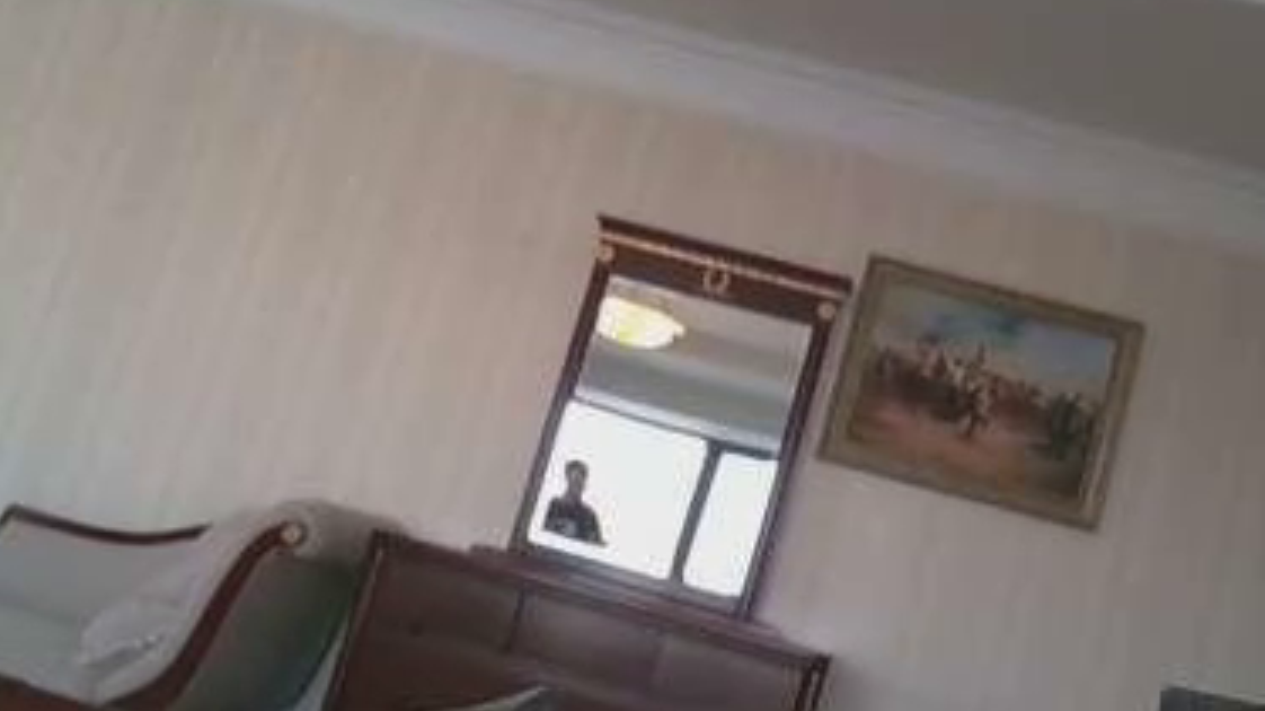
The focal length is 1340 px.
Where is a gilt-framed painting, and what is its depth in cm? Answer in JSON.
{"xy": [979, 391], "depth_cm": 369.1}
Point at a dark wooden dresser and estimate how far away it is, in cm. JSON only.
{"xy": [688, 705], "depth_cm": 313.4}
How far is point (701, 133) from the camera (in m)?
3.820
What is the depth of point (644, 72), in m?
3.851
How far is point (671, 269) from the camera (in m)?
3.707
